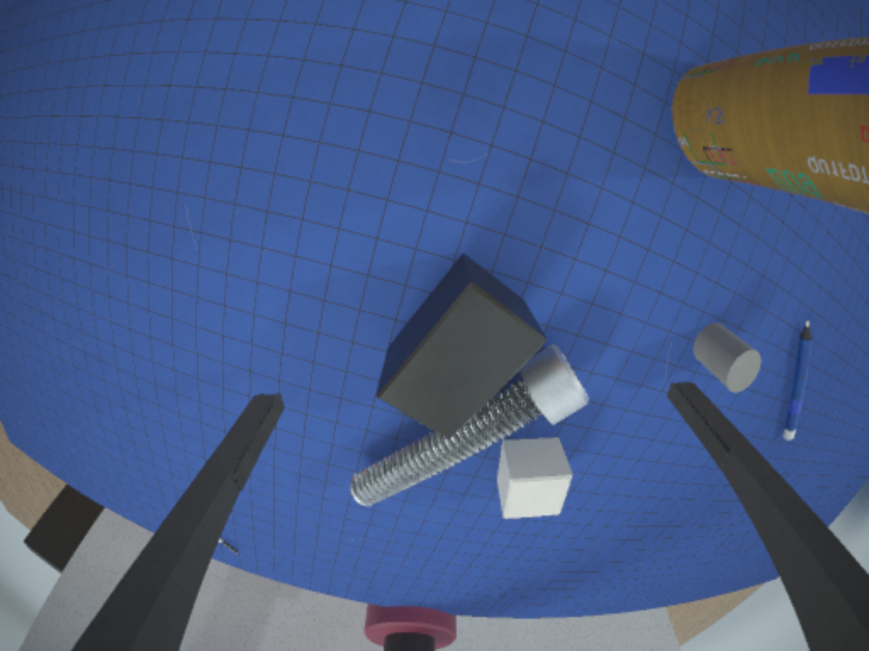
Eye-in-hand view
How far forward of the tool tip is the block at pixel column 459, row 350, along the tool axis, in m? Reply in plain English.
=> 0.032 meters in the pointing direction.
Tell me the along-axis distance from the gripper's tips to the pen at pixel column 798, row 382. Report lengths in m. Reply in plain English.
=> About 0.068 meters.
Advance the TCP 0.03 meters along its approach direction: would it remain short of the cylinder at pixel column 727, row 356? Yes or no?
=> yes
